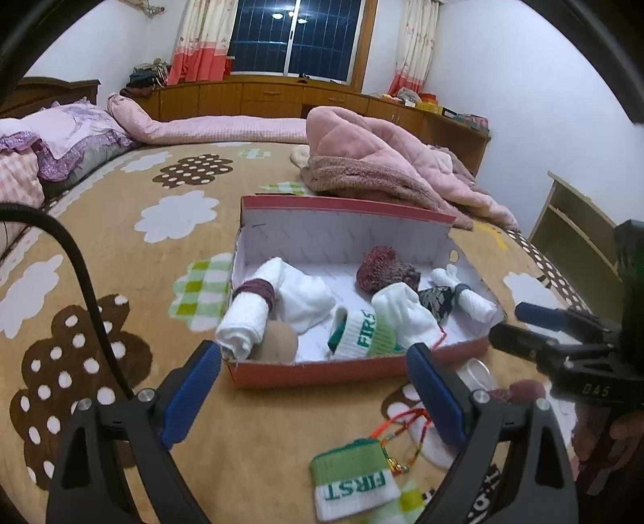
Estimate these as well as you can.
<question>Need the farther of the spot at pixel [470, 315] and the green-and-white sock at pixel [354, 484] from the camera. Answer in JSON.</question>
<answer>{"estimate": "spot at pixel [470, 315]"}</answer>
<question>Tell me the distance from the viewpoint to the spot at pixel [272, 458]. [mm] No need to be exact. Answer in JSON.</question>
<answer>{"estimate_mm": 141}</answer>
<question>If I drew a straight line from the spot at pixel [389, 188] to the green-and-white sock at pixel [354, 484], how long would it be? [mm] No need to be exact. Answer in JSON.</question>
<answer>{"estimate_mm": 421}</answer>
<question>Where along the depth axis is the spot at pixel [389, 188], counting from the camera? [mm] No need to be exact. Answer in JSON.</question>
<answer>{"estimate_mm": 401}</answer>
<question>I'd like to know how much farther the spot at pixel [284, 246] is than the spot at pixel [444, 419] from where the camera is. [mm] No need to be exact. Answer in JSON.</question>
<answer>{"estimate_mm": 224}</answer>
